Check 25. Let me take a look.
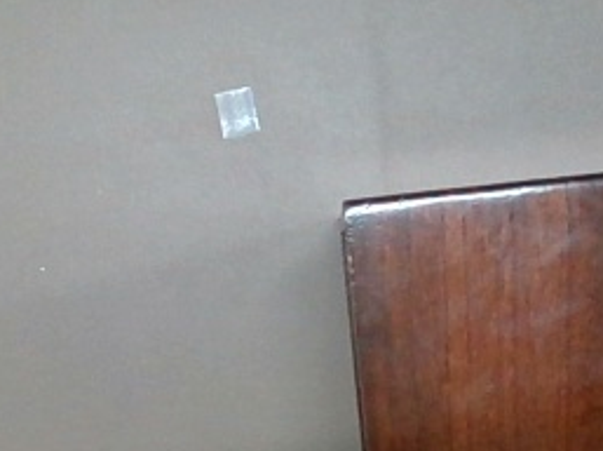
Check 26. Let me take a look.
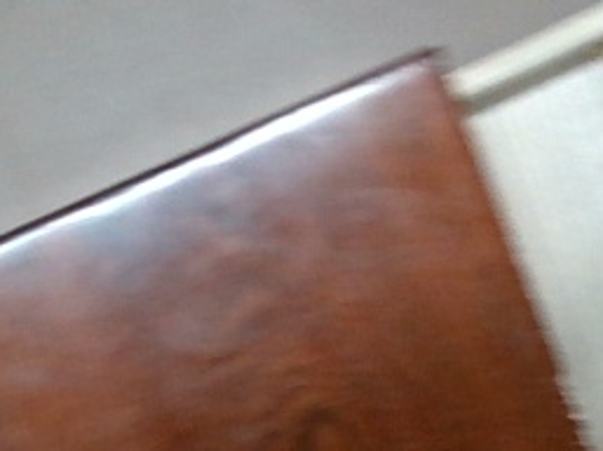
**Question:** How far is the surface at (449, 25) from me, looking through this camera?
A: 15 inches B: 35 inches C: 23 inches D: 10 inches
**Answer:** C

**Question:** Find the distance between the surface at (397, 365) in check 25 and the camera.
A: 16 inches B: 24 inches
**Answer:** A

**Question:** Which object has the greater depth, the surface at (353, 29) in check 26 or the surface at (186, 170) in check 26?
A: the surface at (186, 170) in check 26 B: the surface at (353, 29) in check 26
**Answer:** B

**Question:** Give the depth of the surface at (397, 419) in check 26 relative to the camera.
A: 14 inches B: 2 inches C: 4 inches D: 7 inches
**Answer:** A

